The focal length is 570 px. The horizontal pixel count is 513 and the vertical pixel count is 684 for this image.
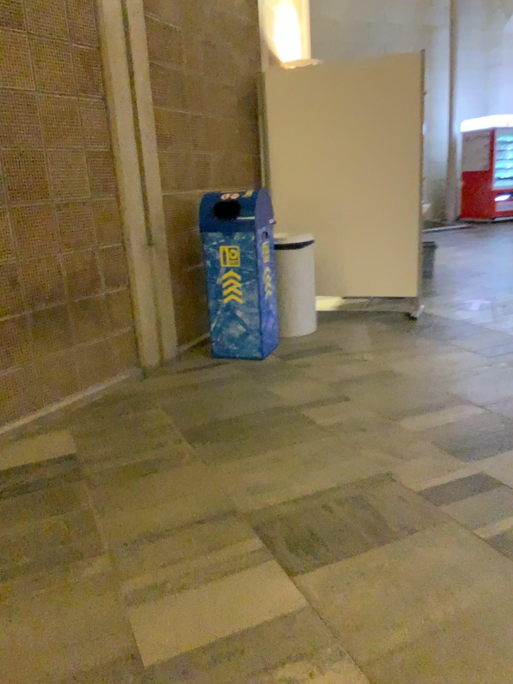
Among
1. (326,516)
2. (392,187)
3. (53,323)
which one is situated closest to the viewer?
(326,516)

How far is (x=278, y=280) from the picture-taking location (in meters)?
4.06

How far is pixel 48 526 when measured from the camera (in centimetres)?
198

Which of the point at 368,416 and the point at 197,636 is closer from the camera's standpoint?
the point at 197,636

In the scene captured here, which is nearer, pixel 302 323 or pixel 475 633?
pixel 475 633

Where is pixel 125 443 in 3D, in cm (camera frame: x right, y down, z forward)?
(-59, 49, 258)

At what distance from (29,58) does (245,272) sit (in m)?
1.64

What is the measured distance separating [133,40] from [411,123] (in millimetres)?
2135

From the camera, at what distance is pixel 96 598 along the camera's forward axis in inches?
63.0

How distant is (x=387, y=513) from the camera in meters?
1.91

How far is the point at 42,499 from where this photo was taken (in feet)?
7.09

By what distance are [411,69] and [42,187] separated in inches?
113

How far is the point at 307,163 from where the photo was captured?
15.1ft

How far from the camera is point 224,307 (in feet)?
12.0

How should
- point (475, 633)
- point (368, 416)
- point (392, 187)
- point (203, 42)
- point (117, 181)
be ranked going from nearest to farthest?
point (475, 633) < point (368, 416) < point (117, 181) < point (203, 42) < point (392, 187)

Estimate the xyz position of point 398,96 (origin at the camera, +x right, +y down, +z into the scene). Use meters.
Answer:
(1.06, -1.76, 4.22)

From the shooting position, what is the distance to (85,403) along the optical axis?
306cm

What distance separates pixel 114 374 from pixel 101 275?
58 cm

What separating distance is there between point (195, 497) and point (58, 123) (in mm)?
1943

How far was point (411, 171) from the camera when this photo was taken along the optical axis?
4.35 meters

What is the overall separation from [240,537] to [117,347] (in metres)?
1.75

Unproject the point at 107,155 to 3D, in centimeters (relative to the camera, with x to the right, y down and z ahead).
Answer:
(-81, -98, 312)

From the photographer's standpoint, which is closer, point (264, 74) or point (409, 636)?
point (409, 636)
